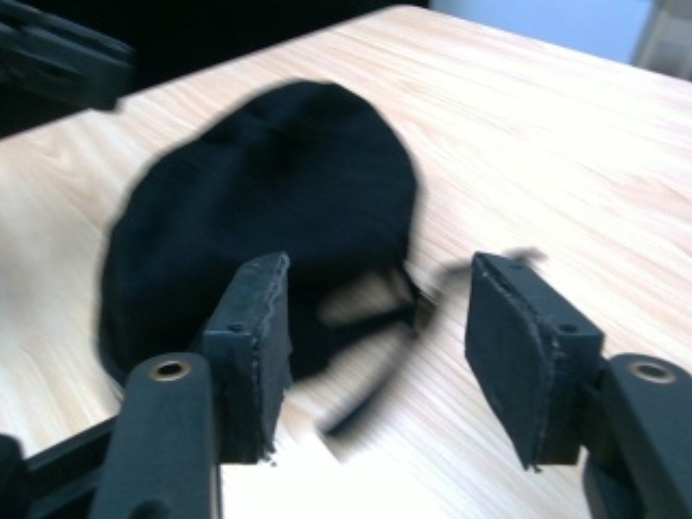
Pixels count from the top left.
Prompt: Depth of the spot at (x=565, y=161) minus depth of the loose strap at (x=368, y=403)? I need it in millimeters.
Response: 134

Prompt: Is the cap at (x=258, y=217) at a shallower depth than the spot at (x=1, y=148)?
Response: yes

Prompt: Estimate, in the real 3D scene, the distance from the spot at (x=565, y=161) to the loose strap at (x=368, y=403). I need it in millimeters.
Response: 241

Prompt: Depth of the spot at (x=295, y=362) from the viewer? I need it in millimeters.
Response: 220

Prompt: Which one is closer to the lens, the spot at (x=96, y=221) or the spot at (x=530, y=344), in this image?
Response: spot at (x=530, y=344)

Prompt: I'm checking: the spot at (x=130, y=355) further than 500 mm from the camera?
Response: no

